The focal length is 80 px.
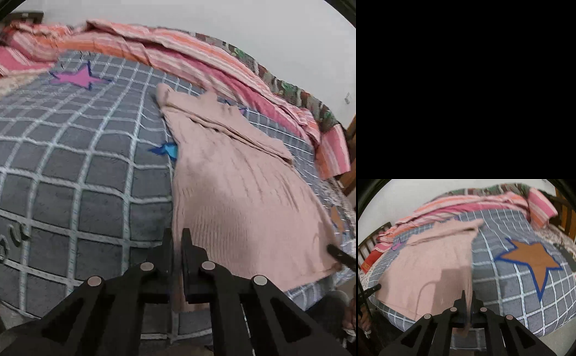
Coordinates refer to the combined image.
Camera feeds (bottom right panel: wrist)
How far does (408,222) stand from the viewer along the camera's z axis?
46.0 centimetres

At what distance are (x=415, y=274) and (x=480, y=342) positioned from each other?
0.193 meters

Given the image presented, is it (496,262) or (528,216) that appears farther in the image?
(528,216)

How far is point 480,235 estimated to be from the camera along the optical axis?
0.243 meters

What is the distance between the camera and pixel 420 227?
0.451 m

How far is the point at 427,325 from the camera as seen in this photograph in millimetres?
53

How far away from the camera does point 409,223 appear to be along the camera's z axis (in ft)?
1.516

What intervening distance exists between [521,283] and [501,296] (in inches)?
1.71

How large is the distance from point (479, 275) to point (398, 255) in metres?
0.390

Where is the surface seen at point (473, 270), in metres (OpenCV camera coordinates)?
(0.008, -0.002, 0.149)

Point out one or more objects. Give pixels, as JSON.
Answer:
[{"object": "phone", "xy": [568, 259]}, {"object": "dark headboard", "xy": [370, 241]}]

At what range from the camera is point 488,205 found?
14.40 inches

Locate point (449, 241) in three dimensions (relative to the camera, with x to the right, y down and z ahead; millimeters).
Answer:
(-59, -93, 245)

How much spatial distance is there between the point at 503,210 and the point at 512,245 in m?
0.331

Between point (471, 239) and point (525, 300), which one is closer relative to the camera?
point (525, 300)

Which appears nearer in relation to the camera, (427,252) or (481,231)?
(427,252)

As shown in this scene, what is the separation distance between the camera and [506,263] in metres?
0.145

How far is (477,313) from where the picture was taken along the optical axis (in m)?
0.075
